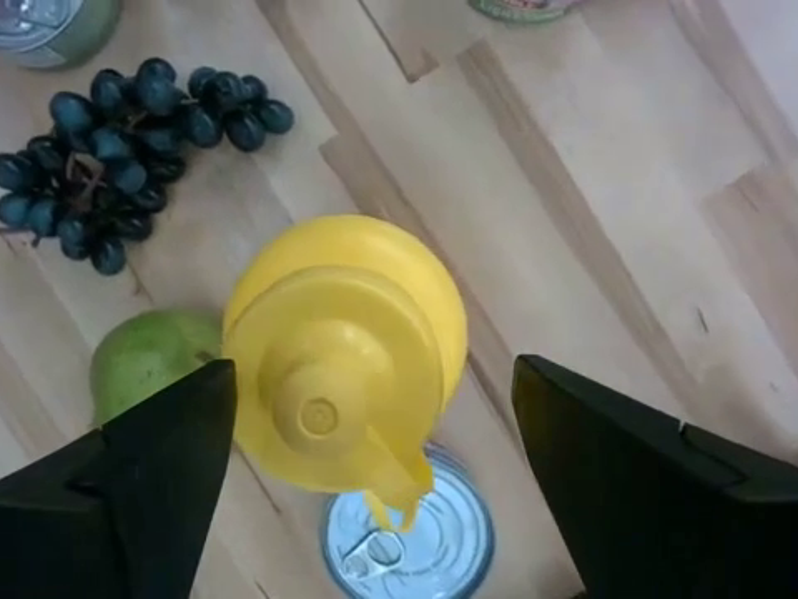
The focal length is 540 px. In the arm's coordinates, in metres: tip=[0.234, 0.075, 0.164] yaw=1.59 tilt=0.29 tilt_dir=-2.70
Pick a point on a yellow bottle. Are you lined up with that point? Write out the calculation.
Yellow bottle: at (343, 348)
Where the gripper would land: (388, 388)
Gap right in the picture ~ -0.009 m
Gap up in the picture ~ 0.009 m
Picture right, in the arm's axes = (cos(yaw), sin(yaw)) = (cos(1.59), sin(1.59)) = (-0.019, 1.000)
Picture up, in the arm's axes = (-sin(yaw), cos(yaw)) = (-1.000, -0.019)
Move = gap right * picture right + gap up * picture up = -0.009 * (-0.019, 1.000) + 0.009 * (-1.000, -0.019) = (-0.009, -0.009) m
Target = tip + move = (0.234, 0.075) + (-0.009, -0.009) = (0.225, 0.066) m
Distance to move = sqrt((-0.009)**2 + (-0.009)**2) = 0.013 m
Lined up (within 0.02 m)? 0.013 < 0.02, so yes
